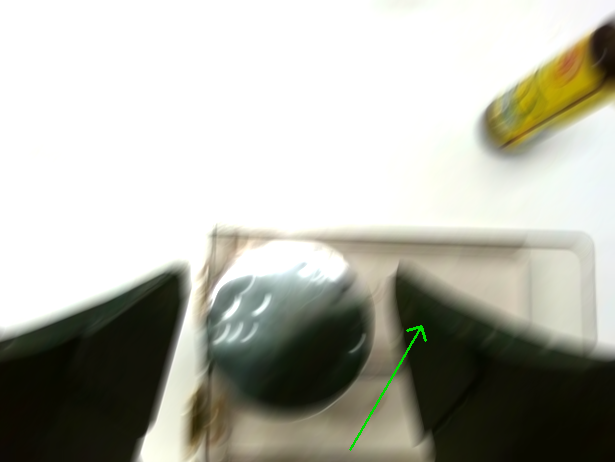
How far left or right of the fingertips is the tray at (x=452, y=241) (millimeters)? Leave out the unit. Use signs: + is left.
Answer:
-119
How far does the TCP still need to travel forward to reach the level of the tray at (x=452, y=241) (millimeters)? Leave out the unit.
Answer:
95
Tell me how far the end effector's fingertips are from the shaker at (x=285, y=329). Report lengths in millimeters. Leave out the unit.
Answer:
30
